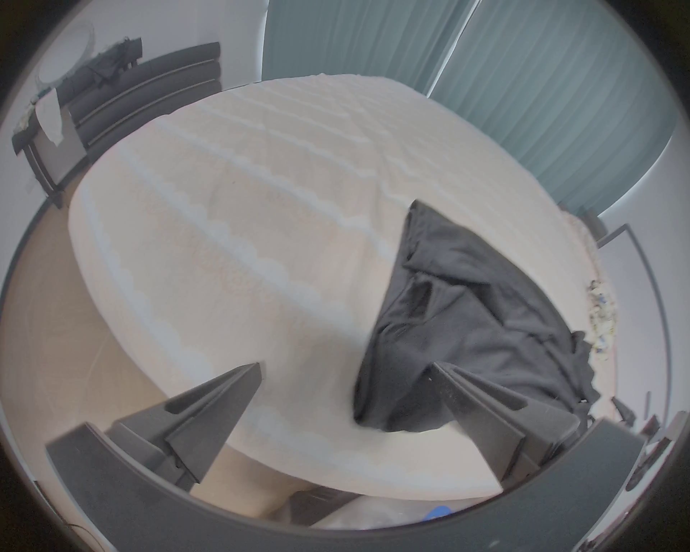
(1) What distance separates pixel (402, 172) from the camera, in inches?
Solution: About 8.9 inches.
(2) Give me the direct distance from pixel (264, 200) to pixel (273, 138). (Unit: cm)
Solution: About 12.1 centimeters.
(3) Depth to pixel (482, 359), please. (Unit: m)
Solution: About 0.125 meters.
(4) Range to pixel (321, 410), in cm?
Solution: About 9.7 centimeters.
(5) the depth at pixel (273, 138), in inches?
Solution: About 7.8 inches.
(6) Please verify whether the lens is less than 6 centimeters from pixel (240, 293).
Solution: No.
